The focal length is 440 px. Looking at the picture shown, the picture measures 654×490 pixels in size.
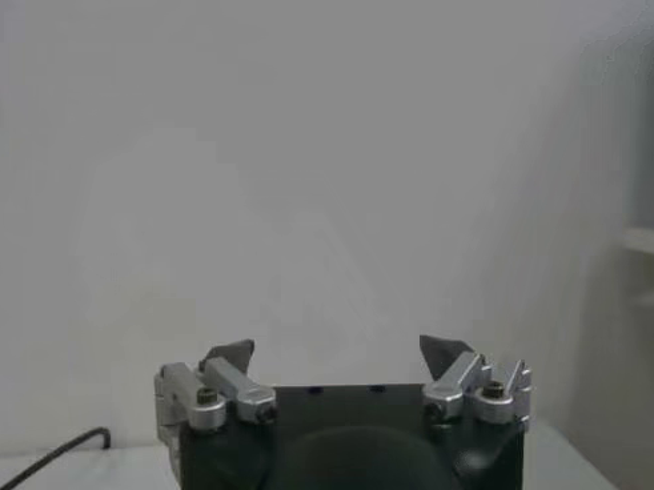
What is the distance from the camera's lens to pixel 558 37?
474 mm

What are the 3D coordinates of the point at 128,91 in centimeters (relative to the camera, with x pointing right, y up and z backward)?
(-19.4, 15.0, -42.9)

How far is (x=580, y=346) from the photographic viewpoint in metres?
0.52

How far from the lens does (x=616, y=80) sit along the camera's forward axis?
1.599 ft

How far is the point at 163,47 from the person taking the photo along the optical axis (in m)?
0.43

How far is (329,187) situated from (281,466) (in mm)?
366

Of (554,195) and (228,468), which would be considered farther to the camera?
(554,195)

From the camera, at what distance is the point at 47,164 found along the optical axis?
0.43 metres

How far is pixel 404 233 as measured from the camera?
1.582ft

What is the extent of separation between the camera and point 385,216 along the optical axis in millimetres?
477

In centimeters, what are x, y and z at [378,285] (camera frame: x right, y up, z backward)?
(5.8, -4.5, -48.8)

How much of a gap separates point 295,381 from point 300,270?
0.13m

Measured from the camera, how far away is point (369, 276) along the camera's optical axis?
485mm

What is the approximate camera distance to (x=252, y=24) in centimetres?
43.4

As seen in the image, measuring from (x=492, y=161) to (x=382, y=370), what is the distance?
264mm

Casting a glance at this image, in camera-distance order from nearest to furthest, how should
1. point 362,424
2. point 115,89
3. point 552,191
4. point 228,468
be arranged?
point 228,468 < point 362,424 < point 115,89 < point 552,191

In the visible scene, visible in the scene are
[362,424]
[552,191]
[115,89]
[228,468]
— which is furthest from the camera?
[552,191]

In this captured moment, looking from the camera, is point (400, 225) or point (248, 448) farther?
point (400, 225)

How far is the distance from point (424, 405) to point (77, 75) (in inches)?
17.37

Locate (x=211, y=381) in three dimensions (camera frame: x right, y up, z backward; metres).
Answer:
(-0.046, -0.054, -0.172)

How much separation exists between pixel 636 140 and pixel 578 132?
72 mm

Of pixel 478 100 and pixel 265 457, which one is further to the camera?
pixel 478 100

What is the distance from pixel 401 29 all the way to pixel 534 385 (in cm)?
43.1
